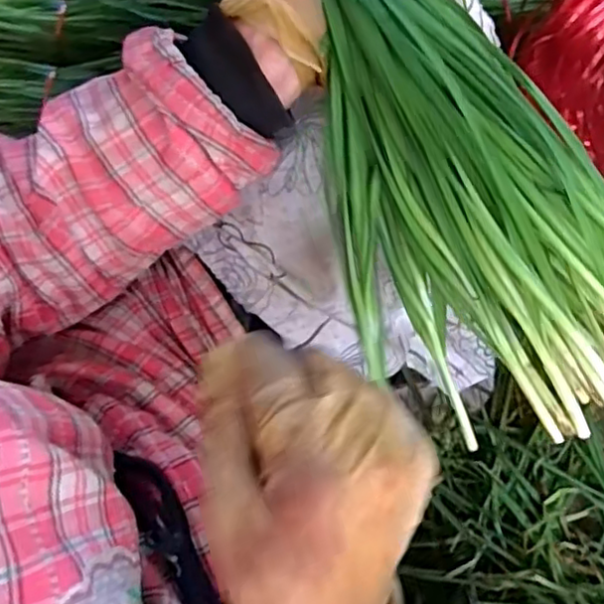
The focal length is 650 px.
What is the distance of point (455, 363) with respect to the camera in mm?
632

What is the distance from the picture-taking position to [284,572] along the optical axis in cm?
21.9

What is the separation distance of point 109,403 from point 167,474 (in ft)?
0.169

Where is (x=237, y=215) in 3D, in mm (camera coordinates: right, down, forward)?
(-37, -56, 403)

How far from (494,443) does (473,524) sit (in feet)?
0.289

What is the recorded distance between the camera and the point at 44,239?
0.341 meters

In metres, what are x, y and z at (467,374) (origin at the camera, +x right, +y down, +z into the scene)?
(0.168, 0.069, 0.638)

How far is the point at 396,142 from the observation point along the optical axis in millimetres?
340

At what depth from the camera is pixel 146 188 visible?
0.340 metres

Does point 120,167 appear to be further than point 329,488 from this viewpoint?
Yes

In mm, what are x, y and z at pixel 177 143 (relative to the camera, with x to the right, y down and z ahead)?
(-60, -81, 330)

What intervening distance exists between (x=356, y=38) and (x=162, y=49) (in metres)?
0.099

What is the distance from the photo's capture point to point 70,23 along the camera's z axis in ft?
2.282

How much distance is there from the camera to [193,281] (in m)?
0.408

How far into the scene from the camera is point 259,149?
348 mm

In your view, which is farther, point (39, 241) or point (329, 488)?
point (39, 241)

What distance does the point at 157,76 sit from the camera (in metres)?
0.323

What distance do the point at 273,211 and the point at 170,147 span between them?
0.281 feet

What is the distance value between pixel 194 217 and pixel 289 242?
0.065 metres

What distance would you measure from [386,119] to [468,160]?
0.171ft
